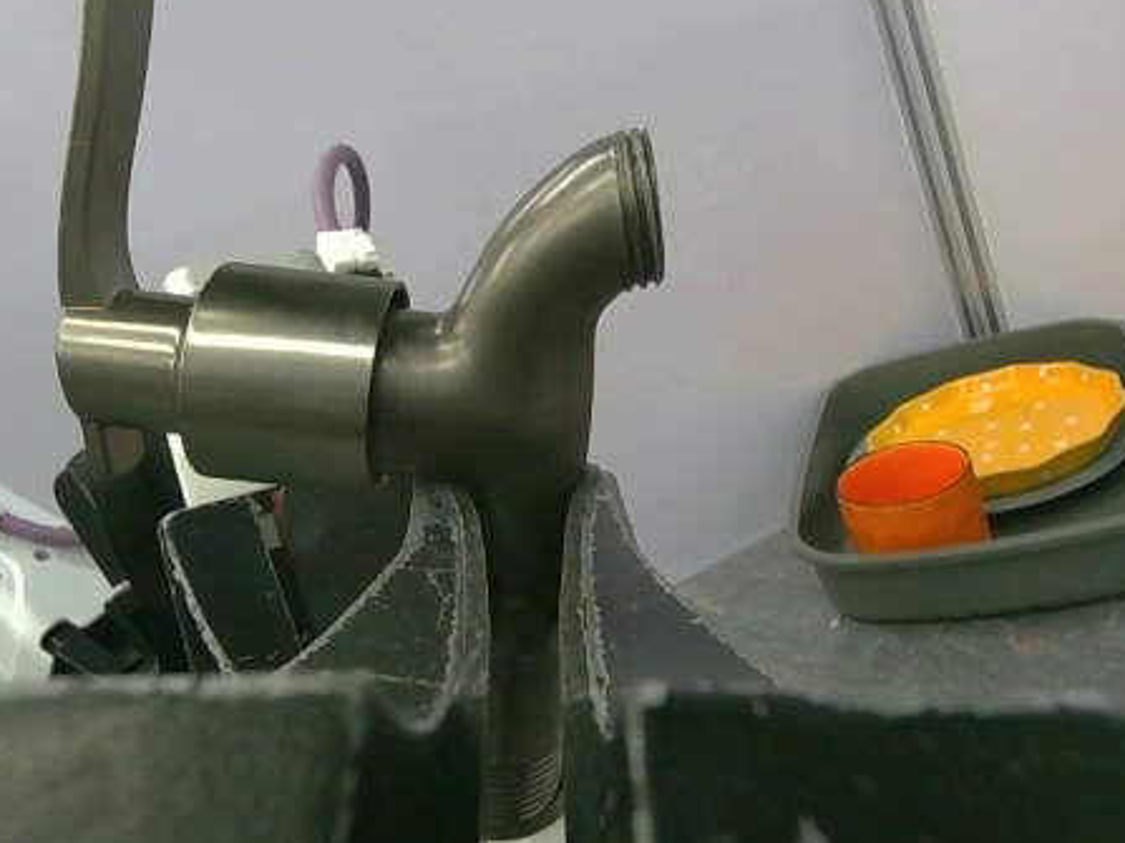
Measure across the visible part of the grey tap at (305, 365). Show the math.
Real size ≈ 6.9 cm
Edges: (63, 318), (589, 421)
Size in pixels = √((589 - 63)² + (421 - 318)²) = 536 px
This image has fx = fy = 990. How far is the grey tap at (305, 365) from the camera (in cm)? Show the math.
Distance = focal length × real size / size in pixels = 990 × 6.9 / 536 = 12.7 cm
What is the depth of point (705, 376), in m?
0.866
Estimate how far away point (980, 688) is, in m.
0.553
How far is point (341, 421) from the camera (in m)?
0.121
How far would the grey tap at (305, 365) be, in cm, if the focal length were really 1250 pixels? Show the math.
Distance = focal length × real size / size in pixels = 1250 × 6.9 / 536 = 16.1 cm
